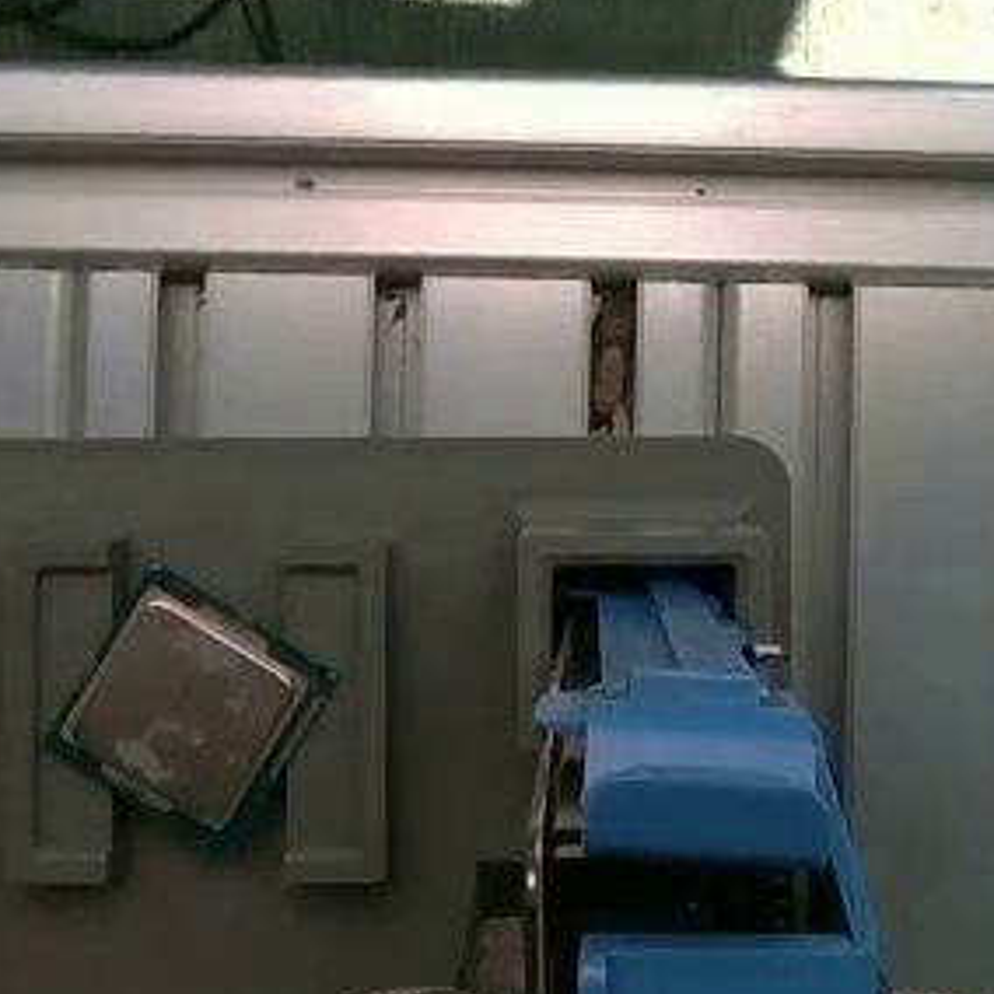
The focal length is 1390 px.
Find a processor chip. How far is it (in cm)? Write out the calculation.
Location: (194, 705)
Endpoints: (102, 655), (281, 766)
Span in the image = sqrt((281 - 102)^2 + (766 - 655)^2) = 211 px
Actual span: about 3.5 cm
Depth = focal length * actual span / span in the image = 1390 * 3.5 / 211 = 23.1 cm
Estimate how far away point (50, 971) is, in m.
0.239
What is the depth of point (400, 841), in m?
0.241
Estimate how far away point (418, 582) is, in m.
0.242
